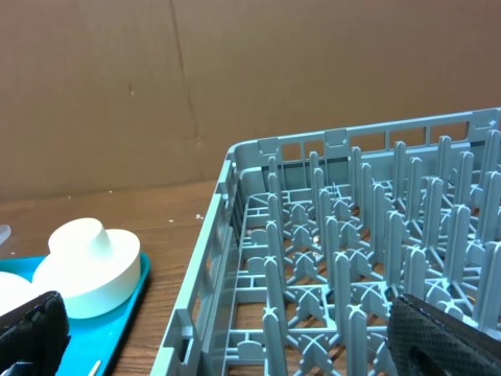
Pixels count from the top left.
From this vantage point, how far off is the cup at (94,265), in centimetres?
34.4 centimetres
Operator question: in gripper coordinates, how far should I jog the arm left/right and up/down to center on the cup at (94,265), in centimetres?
Left: 13.6 centimetres / down: 14.5 centimetres
